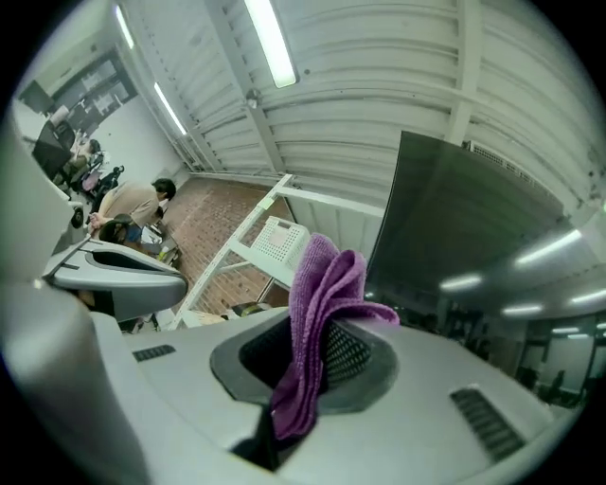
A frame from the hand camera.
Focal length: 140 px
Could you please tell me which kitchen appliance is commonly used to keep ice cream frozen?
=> A freezer.
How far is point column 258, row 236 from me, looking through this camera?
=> Approx. 71.4 centimetres.
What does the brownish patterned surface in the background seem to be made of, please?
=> It seems to be made of brick.
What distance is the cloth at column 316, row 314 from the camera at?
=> Approx. 8.6 centimetres.
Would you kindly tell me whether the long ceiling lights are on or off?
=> The lights are on.
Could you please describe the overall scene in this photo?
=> This is a wide-angle view of an indoor workspace with a pale ribbed ceiling or wall, bright tube lights and a brick-patterned surface. A purple cloth is held up close in front of the camera, with a large dark glossy panel to the right. On the left, a person is bending over near some equipment.
